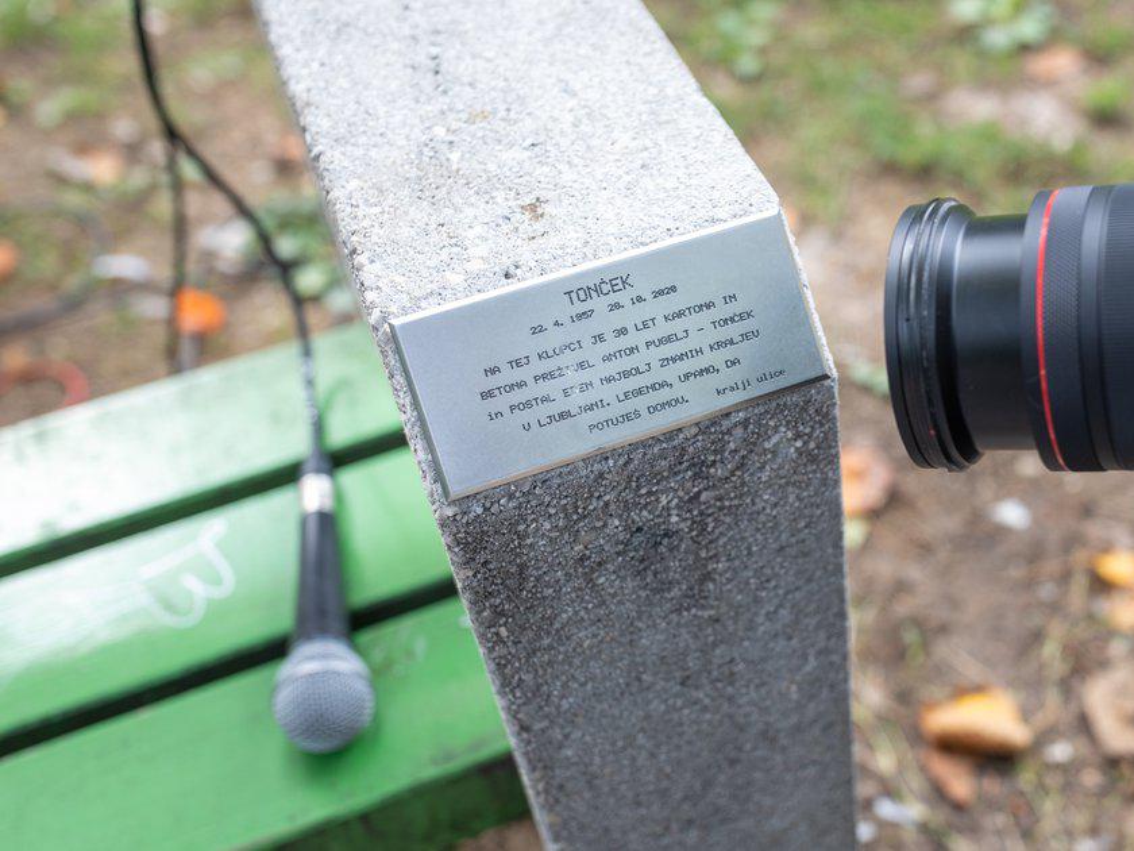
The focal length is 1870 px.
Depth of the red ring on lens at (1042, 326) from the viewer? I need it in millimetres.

535

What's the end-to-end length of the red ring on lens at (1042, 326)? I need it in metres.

0.078

